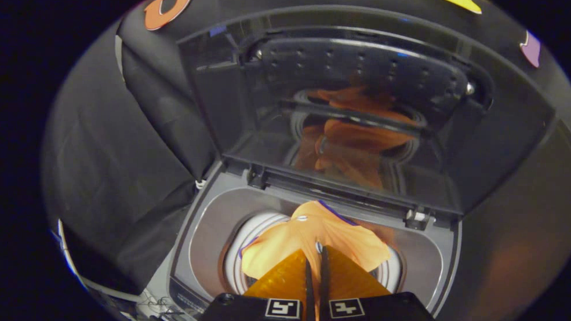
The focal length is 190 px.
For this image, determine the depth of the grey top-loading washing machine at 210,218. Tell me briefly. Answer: It's about 24.4 centimeters away.
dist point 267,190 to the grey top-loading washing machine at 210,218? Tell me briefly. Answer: I get 10.0 centimeters.
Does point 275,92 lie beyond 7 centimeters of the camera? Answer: Yes.
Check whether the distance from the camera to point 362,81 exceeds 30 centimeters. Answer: No.
